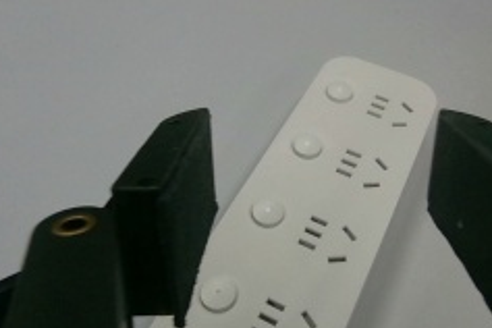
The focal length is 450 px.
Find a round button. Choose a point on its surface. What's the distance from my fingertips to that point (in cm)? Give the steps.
Where the fingertips would meet: pixel (333, 172), depth ~ 11.2 cm
Round button: pixel (221, 287), depth ~ 17.9 cm
Ahead = object depth - fingertip depth = 17.9 - 11.2 = 6.7 cm
Right of the fingertips ~ -3.8 cm
Down from the fingertips ~ 4.7 cm
Straight-line distance = sqrt(ahead**2 + right**2 + down**2) = sqrt(6.7**2 + (-3.8)**2 + 4.7**2) = 9.0 cm
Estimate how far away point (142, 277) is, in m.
0.080
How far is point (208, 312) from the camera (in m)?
0.175
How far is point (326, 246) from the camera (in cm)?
19.3
